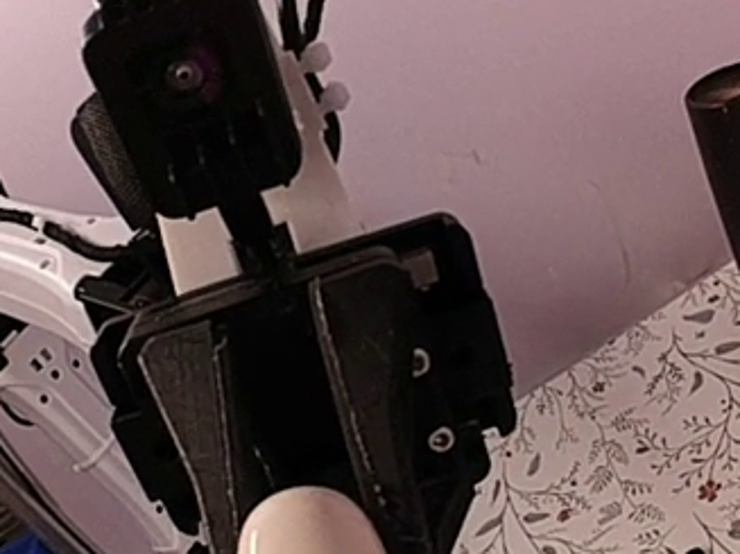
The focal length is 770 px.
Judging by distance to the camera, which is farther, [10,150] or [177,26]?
[10,150]

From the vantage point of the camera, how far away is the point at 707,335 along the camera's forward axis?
62.7 cm

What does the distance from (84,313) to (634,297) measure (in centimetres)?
58.9

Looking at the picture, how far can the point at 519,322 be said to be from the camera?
0.761 meters

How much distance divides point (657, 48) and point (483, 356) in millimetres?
602

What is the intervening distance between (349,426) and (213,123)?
0.066m

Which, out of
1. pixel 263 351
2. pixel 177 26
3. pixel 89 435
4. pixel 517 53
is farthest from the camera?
pixel 517 53

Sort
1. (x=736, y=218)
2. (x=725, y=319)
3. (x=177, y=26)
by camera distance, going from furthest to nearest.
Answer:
1. (x=725, y=319)
2. (x=736, y=218)
3. (x=177, y=26)

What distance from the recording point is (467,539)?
59.9 centimetres

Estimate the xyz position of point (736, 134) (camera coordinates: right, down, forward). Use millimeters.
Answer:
(252, -101, 487)

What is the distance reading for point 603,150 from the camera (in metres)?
0.712

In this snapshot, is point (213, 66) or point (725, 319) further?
point (725, 319)

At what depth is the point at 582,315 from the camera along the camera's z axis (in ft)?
2.512

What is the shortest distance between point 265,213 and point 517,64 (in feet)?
1.809

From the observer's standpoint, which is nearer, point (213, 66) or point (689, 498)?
point (213, 66)

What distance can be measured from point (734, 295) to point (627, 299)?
5.33 inches

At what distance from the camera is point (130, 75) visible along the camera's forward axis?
14.3 cm

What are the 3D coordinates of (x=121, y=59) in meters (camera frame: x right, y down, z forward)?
(-0.049, -0.041, 0.140)

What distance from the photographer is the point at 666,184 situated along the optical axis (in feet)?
2.398

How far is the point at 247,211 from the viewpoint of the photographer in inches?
6.89

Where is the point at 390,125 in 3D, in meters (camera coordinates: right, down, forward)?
(0.017, -0.135, 0.681)

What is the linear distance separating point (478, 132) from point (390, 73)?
0.322 ft

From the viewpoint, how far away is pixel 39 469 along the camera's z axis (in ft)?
2.464
